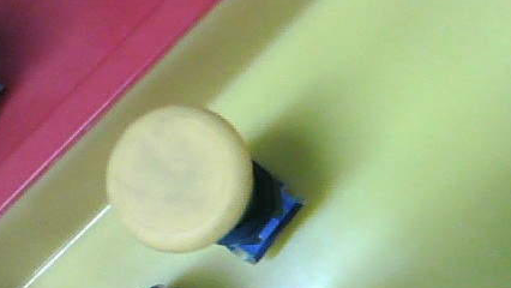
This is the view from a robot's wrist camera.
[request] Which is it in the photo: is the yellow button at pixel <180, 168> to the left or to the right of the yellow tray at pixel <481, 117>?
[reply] left
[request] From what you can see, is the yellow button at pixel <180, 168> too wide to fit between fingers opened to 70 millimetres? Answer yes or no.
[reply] No.
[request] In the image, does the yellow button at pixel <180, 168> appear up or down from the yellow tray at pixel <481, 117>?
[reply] down
